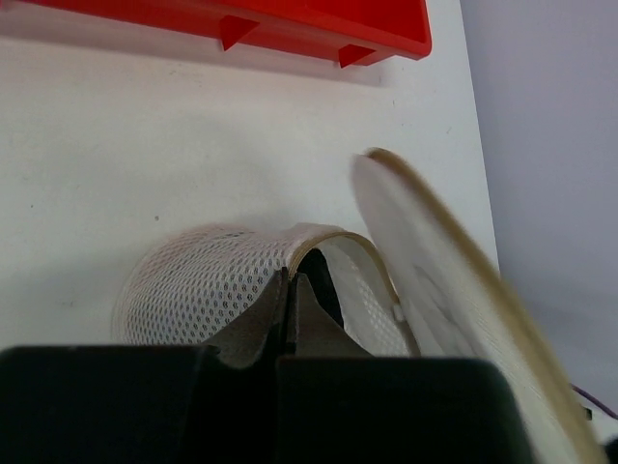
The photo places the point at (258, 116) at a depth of 0.334 m.
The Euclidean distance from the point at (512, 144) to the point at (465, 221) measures 0.195 m.
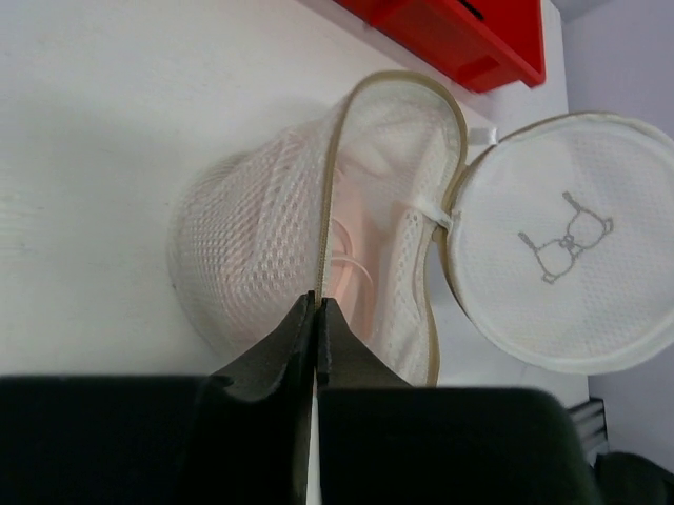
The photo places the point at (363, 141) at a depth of 0.238 m.
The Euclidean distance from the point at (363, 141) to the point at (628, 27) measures 0.772 m.
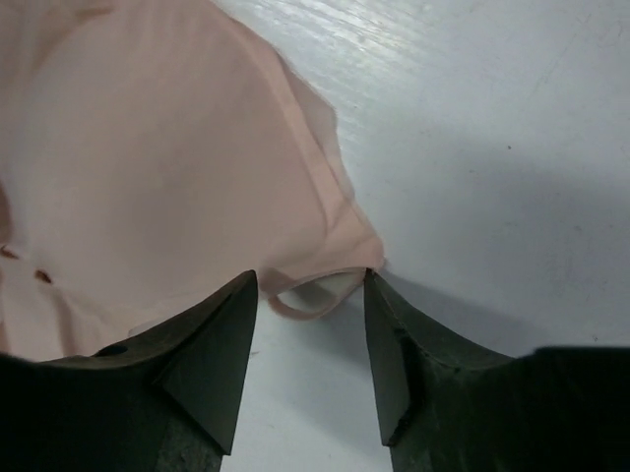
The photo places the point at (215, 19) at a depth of 0.140 m.
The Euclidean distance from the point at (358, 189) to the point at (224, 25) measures 0.077 m.
